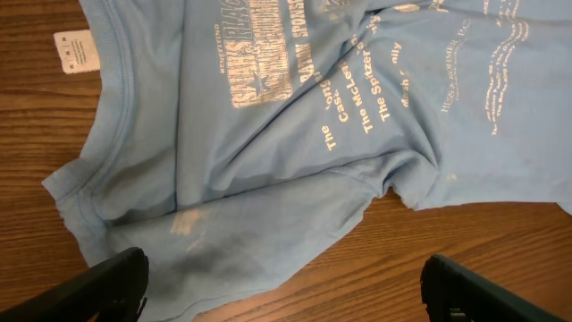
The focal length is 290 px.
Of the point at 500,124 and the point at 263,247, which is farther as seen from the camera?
the point at 500,124

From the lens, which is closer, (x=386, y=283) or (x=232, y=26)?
(x=232, y=26)

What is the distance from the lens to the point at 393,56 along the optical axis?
0.259m

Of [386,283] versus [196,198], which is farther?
[386,283]

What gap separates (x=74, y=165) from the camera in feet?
0.659

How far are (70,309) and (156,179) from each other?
0.166m

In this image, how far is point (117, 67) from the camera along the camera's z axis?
0.202 metres

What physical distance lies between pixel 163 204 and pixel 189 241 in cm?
3.5

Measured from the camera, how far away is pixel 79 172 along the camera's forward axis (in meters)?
0.201

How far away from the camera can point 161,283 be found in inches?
8.29

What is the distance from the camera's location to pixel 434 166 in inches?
11.33

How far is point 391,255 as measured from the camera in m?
0.291

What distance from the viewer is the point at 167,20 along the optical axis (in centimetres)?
20.6

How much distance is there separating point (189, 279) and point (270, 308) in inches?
3.46

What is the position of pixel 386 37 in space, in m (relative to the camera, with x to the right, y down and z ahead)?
(0.087, -0.110, 0.254)

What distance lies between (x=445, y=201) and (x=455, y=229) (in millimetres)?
37

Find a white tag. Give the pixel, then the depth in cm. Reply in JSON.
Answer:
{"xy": [76, 49], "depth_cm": 19.4}

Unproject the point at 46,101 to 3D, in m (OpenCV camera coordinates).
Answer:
(-0.162, -0.041, 0.193)
